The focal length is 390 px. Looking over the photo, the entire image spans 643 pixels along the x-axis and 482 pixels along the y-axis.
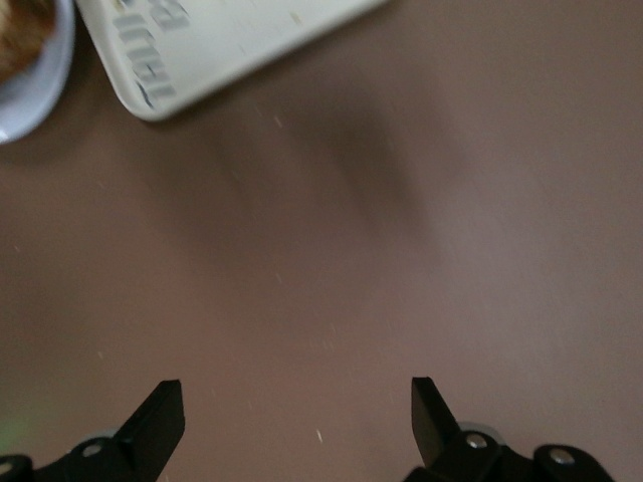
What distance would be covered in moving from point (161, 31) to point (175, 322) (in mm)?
268

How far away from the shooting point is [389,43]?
29.5 centimetres

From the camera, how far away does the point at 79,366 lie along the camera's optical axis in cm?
42.7

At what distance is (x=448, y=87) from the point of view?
29.1 centimetres

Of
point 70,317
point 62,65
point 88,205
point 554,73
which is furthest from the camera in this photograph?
point 70,317

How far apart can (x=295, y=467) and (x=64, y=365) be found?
281mm

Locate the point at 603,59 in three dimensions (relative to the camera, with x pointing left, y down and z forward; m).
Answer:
(-0.192, -0.126, 0.265)

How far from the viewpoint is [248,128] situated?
333 millimetres

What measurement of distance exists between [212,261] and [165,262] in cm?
5.1

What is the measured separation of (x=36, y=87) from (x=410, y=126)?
33.1 centimetres

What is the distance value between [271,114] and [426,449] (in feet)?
0.906

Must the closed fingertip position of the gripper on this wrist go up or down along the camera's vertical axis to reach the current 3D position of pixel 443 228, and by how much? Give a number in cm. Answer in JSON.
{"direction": "up", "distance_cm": 7.1}

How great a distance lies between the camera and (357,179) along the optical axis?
1.046 ft

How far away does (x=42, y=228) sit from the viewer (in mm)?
405

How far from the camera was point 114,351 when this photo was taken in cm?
41.2

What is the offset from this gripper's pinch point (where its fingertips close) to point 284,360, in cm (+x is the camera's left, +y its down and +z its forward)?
(2.6, 5.2, 20.1)

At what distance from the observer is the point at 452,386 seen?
0.332 m

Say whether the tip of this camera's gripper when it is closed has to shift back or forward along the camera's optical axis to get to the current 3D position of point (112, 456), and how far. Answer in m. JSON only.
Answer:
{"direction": "back", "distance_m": 0.064}

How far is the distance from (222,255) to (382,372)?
0.179 metres

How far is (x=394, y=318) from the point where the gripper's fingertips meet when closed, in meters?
0.184

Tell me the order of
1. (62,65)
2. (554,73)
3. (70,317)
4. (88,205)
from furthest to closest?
1. (70,317)
2. (88,205)
3. (62,65)
4. (554,73)

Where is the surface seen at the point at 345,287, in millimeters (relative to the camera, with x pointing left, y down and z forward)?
(-19, 39, 338)

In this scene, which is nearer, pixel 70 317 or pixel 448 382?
pixel 448 382

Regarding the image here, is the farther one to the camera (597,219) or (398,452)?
(398,452)

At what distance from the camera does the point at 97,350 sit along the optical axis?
1.367 ft

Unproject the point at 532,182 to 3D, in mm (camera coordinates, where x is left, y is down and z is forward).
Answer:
(-157, -45, 289)

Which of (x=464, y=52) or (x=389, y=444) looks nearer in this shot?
(x=464, y=52)
